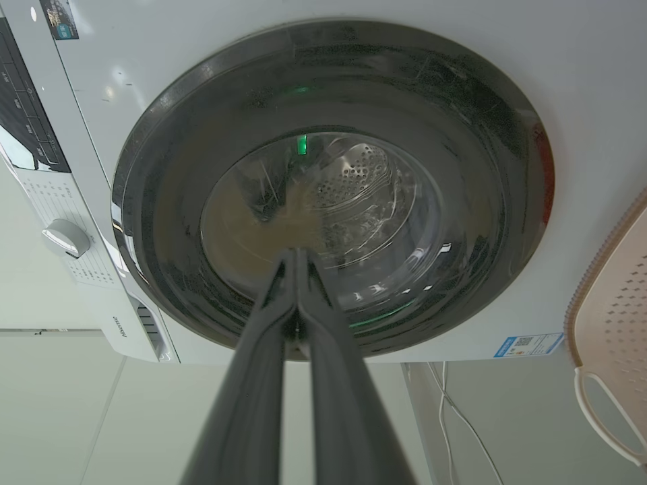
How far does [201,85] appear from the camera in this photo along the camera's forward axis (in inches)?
10.60

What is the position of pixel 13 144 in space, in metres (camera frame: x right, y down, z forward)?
(-0.356, -0.113, 0.335)

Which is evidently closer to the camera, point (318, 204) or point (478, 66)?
point (478, 66)

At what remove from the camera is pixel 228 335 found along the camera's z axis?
0.488 metres

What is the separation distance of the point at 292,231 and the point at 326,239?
52 millimetres

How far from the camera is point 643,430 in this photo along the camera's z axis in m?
0.410

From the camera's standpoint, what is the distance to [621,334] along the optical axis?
0.476 meters

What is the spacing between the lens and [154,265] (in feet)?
1.266

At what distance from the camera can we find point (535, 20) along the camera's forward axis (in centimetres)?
30.3

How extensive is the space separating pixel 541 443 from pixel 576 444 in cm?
11.1

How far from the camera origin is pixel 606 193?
0.436 meters

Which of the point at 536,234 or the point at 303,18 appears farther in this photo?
the point at 536,234

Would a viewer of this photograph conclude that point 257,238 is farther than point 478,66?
Yes

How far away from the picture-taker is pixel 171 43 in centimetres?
27.3

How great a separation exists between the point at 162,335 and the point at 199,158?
1.167 ft

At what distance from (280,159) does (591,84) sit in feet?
1.081

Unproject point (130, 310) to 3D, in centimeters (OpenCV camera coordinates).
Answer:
(-30.8, 10.9, 49.7)

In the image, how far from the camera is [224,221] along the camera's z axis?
402 mm

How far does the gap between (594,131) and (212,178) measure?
0.420 metres

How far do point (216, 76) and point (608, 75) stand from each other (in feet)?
1.271

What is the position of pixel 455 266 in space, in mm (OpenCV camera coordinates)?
(167, 30, 439)
